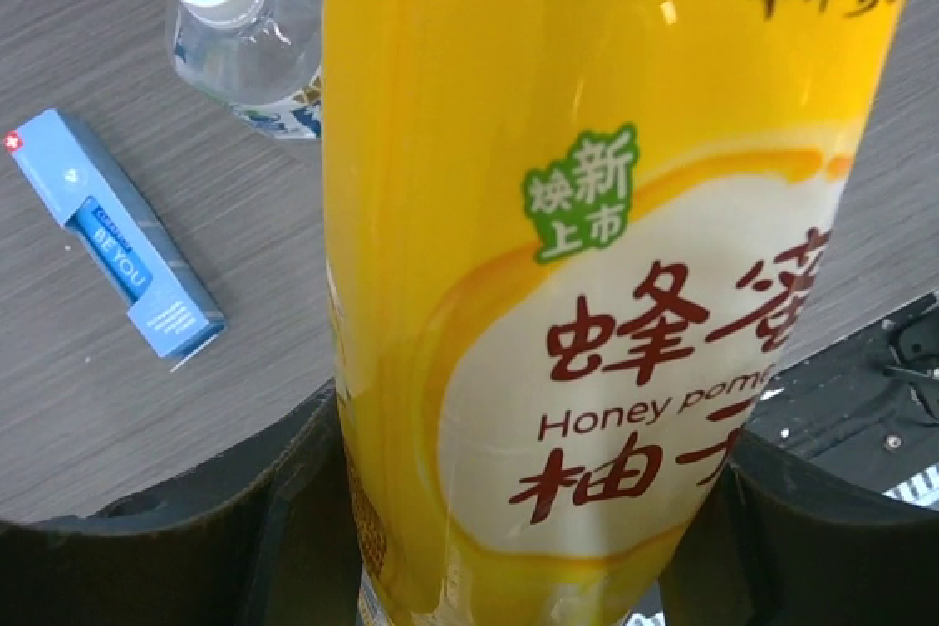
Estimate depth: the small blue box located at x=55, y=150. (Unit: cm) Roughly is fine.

~38 centimetres

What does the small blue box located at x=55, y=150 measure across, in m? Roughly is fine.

~0.05 metres

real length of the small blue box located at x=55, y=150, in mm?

~164 millimetres

